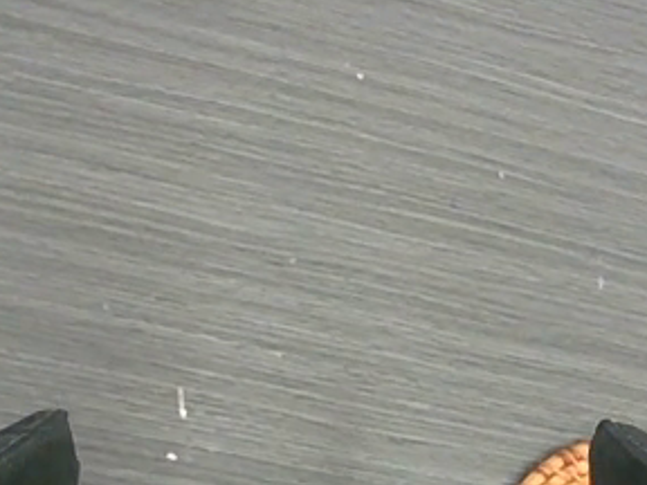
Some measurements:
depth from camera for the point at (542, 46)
I'd estimate 36.8 cm.
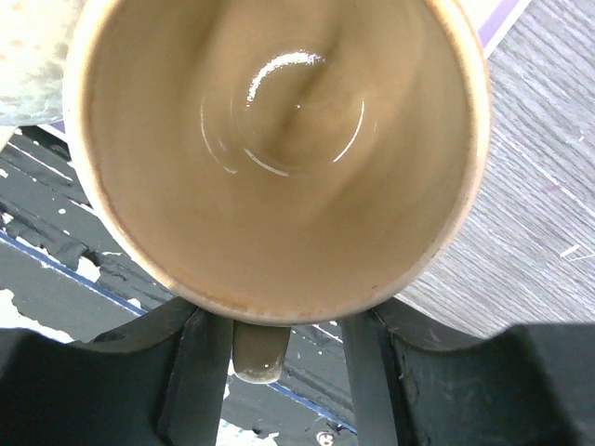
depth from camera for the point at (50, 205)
I'd estimate 18.5 cm.
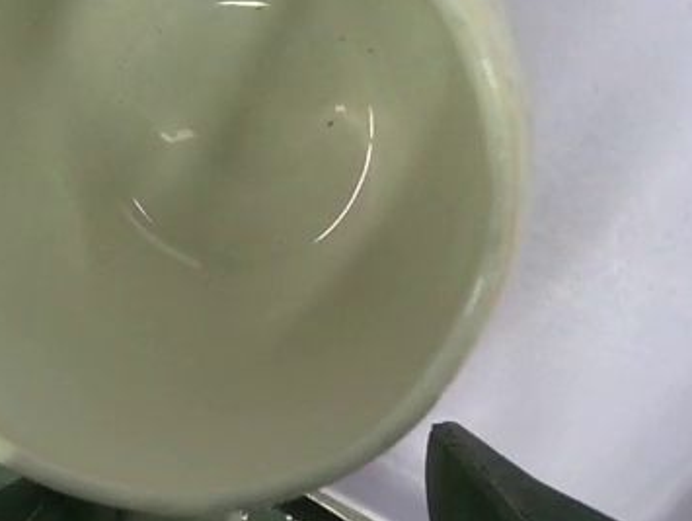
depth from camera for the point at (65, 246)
I'd estimate 12.1 cm.
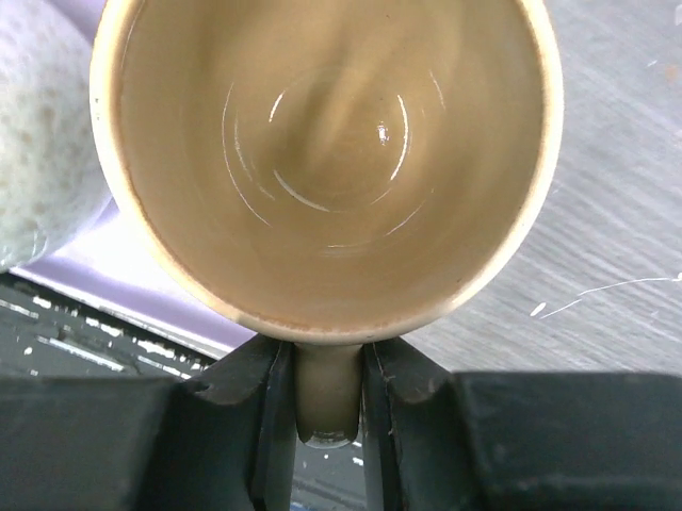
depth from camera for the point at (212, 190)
I'd estimate 11.4 cm.
